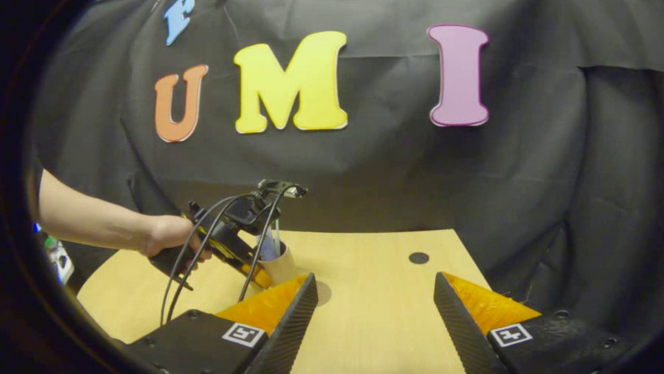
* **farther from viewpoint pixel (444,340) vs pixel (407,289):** pixel (407,289)
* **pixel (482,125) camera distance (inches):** 19.7
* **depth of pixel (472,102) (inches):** 18.9
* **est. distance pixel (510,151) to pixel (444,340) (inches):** 21.8
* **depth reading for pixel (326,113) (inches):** 23.3
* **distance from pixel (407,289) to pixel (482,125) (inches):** 19.3
